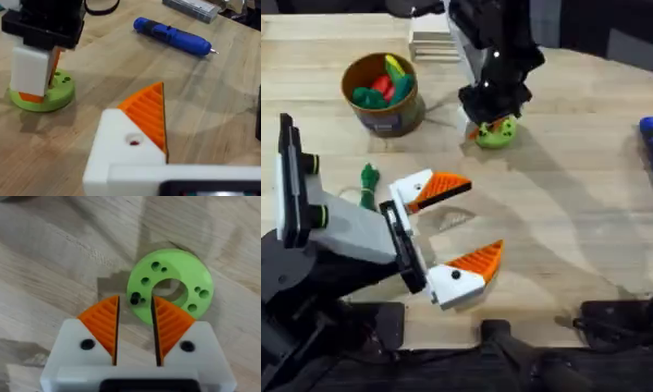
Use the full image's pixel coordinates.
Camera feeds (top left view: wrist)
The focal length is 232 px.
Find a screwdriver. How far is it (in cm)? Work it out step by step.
Location: (172, 36)
Edges: (133, 23), (216, 52)
Span in the image = √((216 − 133)² + (52 − 23)²) = 88 px
Real span ≈ 22.8 cm
Depth = focal length × real span ÷ span in the image = 232 × 22.8 ÷ 88 = 60.1 cm
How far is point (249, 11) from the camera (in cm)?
171.5
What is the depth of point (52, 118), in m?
0.329
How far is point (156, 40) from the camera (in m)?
0.599
